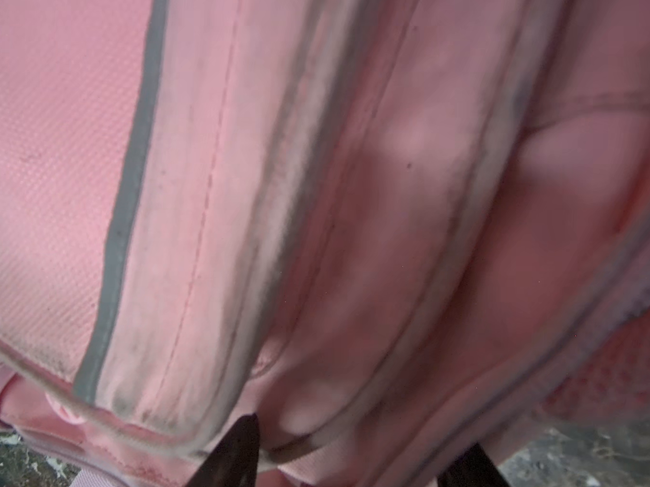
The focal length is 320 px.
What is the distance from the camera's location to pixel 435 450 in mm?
73

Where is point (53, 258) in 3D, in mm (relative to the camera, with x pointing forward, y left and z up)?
(98, 78, -4)

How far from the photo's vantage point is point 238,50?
2.49 inches

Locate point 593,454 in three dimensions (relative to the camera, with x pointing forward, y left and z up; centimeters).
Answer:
(11.0, -9.8, -7.2)

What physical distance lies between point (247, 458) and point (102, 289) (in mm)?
55

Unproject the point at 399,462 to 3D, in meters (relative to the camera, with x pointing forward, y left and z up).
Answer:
(0.079, -0.019, -0.051)

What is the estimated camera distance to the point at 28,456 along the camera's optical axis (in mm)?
226

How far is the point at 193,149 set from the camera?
72mm

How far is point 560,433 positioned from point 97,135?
0.175 m

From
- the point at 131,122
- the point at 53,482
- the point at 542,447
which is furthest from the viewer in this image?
the point at 53,482

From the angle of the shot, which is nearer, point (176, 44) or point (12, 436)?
point (176, 44)

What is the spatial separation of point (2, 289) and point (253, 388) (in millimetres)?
83

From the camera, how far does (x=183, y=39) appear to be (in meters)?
0.068

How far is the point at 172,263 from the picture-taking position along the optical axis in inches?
3.23

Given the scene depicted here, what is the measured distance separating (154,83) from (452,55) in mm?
63

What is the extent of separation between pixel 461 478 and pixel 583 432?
81mm

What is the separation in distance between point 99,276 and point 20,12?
2.65 inches

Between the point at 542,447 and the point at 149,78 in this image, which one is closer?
the point at 149,78

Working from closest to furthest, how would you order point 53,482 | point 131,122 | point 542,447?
point 131,122, point 542,447, point 53,482

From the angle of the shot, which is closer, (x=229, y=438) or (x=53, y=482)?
(x=229, y=438)

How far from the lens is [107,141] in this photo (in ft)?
0.287

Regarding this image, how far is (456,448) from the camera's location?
0.237 feet

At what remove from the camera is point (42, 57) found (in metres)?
0.089
